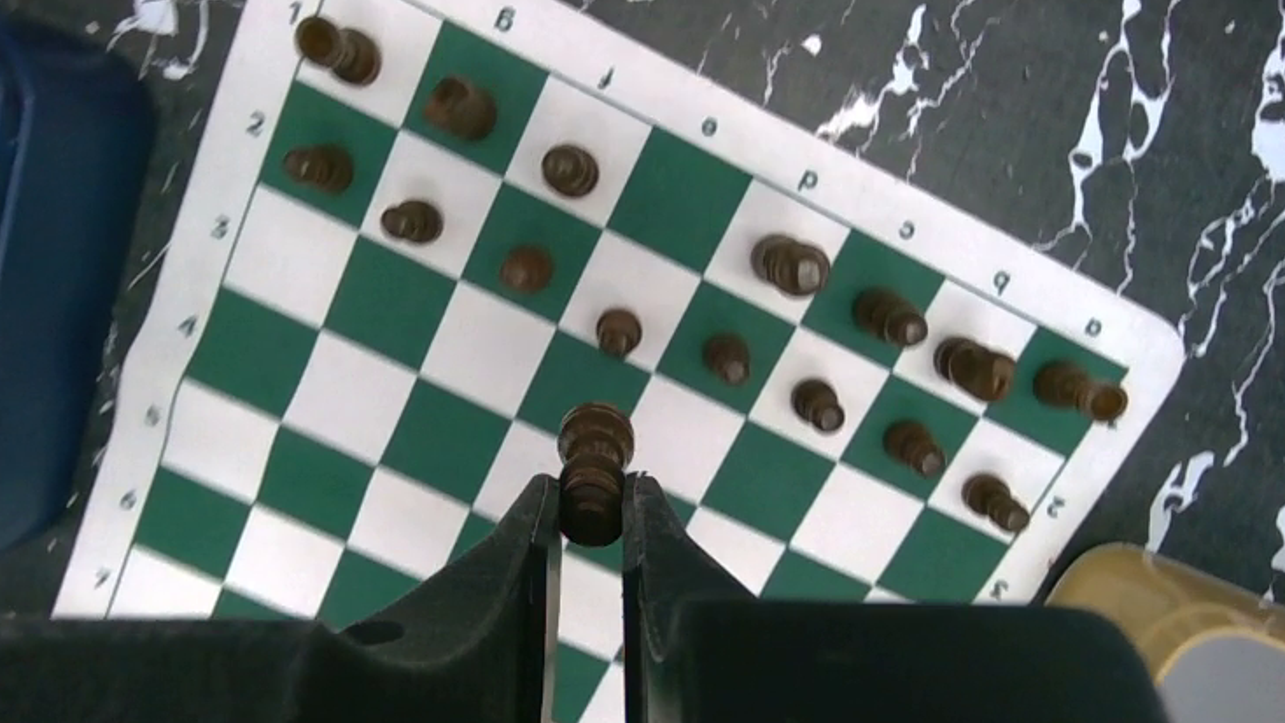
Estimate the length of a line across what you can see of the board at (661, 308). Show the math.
Actual size ~ 35.0 cm
Endpoints: (158, 292), (1165, 324)
Size in the image = sqrt((1165 - 158)**2 + (324 - 292)**2) = 1008 px
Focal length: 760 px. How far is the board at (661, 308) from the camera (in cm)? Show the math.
Distance from the camera = focal length * actual size / size in the image = 760 * 35.0 / 1008 = 26.4 cm
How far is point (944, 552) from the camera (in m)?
0.282
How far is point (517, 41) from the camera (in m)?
0.241
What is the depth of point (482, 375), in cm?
26.8
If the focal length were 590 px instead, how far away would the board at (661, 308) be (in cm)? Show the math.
Distance from the camera = focal length * actual size / size in the image = 590 * 35.0 / 1008 = 20.5 cm
